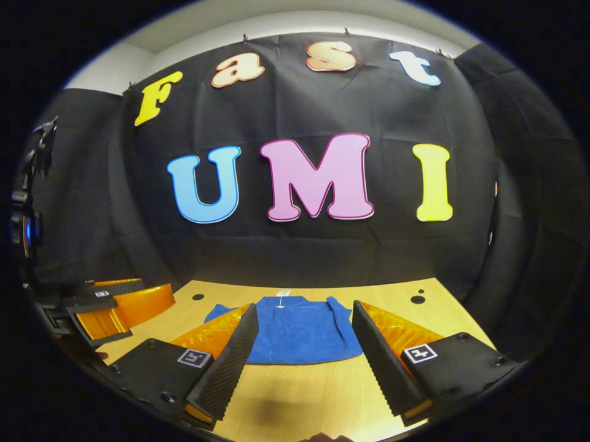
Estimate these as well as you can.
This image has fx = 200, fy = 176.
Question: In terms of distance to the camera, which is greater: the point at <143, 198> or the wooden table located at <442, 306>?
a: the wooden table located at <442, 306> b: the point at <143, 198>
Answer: b

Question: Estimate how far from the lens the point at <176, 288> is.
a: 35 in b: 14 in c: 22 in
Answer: a

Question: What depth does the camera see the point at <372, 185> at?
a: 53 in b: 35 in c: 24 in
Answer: c

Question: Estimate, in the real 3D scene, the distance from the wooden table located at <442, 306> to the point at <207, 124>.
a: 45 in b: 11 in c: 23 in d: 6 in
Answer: a

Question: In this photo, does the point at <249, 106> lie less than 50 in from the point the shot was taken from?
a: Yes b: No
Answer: a

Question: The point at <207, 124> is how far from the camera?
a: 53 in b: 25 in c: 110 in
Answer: b

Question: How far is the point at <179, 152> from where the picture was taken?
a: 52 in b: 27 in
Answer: b

